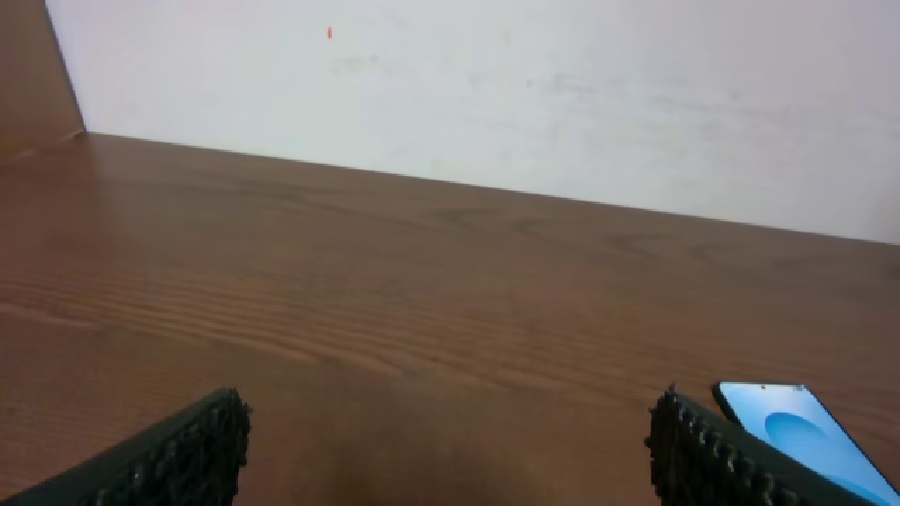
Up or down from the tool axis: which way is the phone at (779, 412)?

Shift down.

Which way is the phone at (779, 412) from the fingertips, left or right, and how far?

Estimate: 22.9 cm right.

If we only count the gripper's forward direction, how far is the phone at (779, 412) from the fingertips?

Close to 16.5 cm.

